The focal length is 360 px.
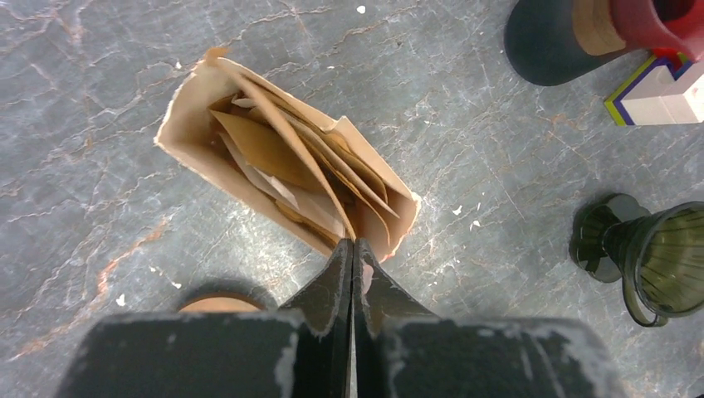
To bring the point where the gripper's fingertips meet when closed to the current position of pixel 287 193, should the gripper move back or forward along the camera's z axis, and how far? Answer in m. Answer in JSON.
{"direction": "forward", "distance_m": 0.065}

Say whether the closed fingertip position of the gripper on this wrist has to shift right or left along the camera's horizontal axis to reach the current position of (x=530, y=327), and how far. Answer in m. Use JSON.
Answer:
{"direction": "right", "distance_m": 0.018}

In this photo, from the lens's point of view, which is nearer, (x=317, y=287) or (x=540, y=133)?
(x=317, y=287)

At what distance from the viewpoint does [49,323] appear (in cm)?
30.1

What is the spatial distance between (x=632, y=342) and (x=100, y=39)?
619 mm

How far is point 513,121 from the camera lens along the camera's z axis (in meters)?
0.347

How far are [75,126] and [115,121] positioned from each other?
2.9cm

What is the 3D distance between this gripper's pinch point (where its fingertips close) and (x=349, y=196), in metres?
0.074

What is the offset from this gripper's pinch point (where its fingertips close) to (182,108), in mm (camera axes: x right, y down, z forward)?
(-90, -67, 37)

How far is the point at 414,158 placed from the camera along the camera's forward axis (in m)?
0.335

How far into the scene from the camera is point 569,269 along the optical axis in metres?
0.388

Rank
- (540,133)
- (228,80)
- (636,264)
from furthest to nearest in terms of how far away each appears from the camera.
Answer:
(540,133)
(636,264)
(228,80)

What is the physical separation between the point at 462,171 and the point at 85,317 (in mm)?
361

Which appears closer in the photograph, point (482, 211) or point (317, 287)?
point (317, 287)

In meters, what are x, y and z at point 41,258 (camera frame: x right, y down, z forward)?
(-0.259, 0.048, 0.292)

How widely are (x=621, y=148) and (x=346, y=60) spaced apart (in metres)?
0.302

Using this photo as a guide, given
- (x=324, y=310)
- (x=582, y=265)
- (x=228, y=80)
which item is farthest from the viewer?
(x=582, y=265)

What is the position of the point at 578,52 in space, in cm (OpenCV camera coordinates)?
(17.1, -11.5, 27.6)

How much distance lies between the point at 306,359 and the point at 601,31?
11.89 inches

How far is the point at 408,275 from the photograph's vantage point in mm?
354

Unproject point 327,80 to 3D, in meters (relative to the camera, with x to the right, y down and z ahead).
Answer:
(-0.026, -0.104, 0.309)

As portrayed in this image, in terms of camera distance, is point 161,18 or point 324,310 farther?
point 161,18

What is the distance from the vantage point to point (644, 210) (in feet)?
1.229

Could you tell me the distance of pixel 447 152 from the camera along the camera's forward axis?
340mm

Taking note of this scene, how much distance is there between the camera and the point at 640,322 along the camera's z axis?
342mm

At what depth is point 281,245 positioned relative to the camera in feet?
1.070

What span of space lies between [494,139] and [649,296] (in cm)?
20.2
